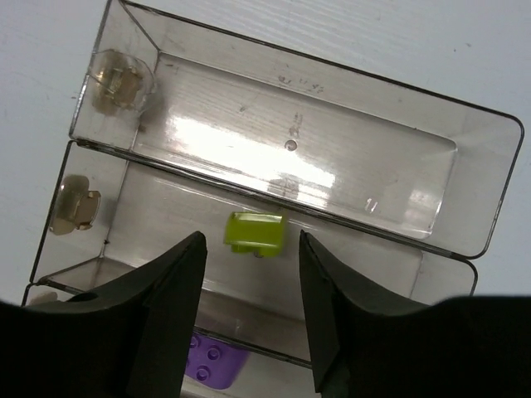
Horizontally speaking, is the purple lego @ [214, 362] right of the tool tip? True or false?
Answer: false
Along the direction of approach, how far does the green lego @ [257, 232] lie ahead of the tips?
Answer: ~3.7 centimeters
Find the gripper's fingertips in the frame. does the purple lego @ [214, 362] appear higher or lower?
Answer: lower
